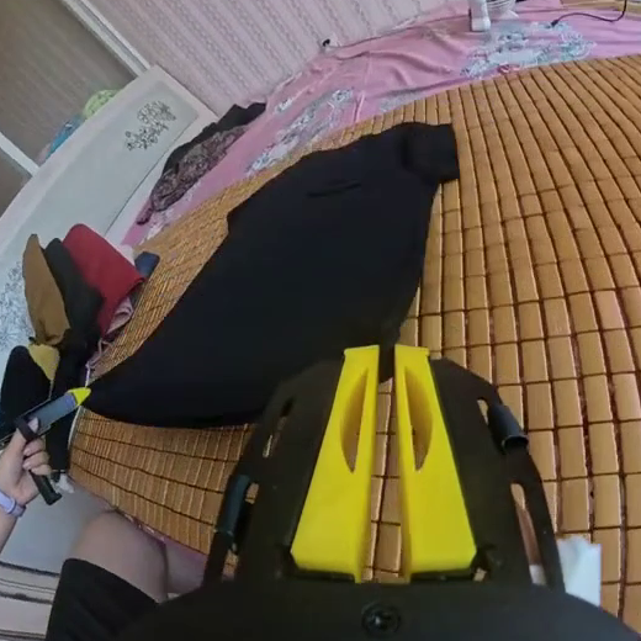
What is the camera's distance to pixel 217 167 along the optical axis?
3.741 ft

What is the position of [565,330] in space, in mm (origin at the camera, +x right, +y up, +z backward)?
(195, -6, -233)

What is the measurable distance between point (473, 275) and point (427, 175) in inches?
7.48

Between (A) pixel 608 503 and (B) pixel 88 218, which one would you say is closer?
(A) pixel 608 503

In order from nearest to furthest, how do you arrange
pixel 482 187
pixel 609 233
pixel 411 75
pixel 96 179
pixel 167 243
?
pixel 609 233 < pixel 482 187 < pixel 411 75 < pixel 167 243 < pixel 96 179

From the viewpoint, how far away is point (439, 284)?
0.333 metres

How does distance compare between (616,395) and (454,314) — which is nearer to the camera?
(616,395)

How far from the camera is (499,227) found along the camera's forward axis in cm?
32.9

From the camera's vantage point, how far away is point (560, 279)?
10.12 inches

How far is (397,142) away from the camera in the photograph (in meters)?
0.494

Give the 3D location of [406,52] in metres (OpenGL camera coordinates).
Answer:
(0.214, 0.796, -0.835)

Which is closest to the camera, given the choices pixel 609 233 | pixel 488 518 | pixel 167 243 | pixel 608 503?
pixel 488 518

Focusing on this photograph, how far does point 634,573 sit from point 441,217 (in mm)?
394

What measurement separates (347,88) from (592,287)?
0.948m

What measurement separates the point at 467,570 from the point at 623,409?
0.225 m

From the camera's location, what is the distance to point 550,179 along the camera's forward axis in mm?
321

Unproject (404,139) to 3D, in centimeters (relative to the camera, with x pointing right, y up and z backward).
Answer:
(12.0, 28.0, -48.5)

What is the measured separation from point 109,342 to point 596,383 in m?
1.007

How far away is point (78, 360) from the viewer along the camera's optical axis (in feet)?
2.644

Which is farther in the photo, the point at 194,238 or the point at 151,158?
the point at 151,158

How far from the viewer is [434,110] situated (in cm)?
54.6

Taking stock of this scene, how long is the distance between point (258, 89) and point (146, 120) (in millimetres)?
610

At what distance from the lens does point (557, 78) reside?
1.360 feet
